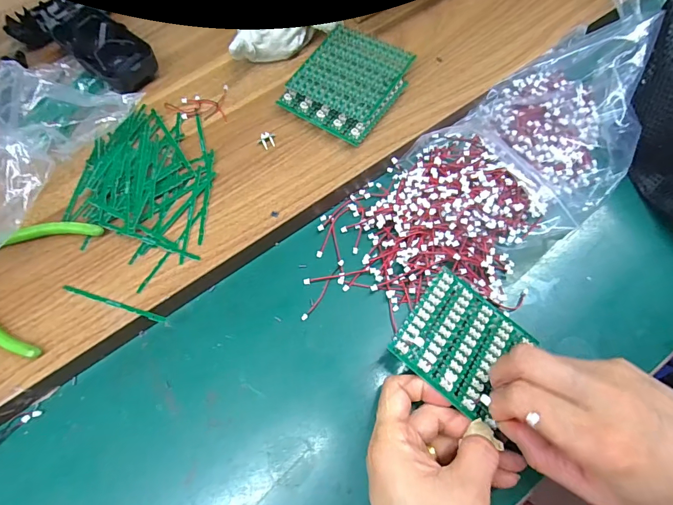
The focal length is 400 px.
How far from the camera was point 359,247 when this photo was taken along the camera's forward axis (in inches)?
13.08

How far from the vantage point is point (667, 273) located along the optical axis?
1.010 feet

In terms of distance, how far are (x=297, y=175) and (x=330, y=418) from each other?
0.19 meters

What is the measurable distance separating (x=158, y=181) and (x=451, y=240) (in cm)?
24.4

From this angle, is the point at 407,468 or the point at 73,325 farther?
the point at 73,325

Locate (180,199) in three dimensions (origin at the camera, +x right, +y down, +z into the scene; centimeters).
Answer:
(-12.8, -4.3, 32.8)

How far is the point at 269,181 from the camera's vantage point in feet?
1.09

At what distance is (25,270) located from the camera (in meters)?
0.32

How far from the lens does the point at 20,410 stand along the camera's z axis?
29.4 cm

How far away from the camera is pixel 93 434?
0.29m

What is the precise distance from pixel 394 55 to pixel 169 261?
0.26 metres

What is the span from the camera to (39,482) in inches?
11.12

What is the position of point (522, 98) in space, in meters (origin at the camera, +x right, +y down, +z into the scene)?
(0.167, -0.138, 0.358)

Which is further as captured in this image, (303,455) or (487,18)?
(487,18)

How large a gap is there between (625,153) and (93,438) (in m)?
0.47

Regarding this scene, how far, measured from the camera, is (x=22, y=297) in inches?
12.09

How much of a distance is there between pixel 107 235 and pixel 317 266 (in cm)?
16.9

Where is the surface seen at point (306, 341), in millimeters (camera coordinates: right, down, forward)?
(-23, 69, 308)

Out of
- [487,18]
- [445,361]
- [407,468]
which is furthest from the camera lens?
[487,18]

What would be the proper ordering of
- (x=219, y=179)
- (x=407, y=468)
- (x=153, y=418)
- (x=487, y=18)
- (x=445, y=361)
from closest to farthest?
(x=407, y=468) < (x=445, y=361) < (x=153, y=418) < (x=219, y=179) < (x=487, y=18)

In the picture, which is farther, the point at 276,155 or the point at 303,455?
the point at 276,155

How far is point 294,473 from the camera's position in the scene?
0.28m

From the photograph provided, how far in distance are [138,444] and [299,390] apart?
12.2 centimetres
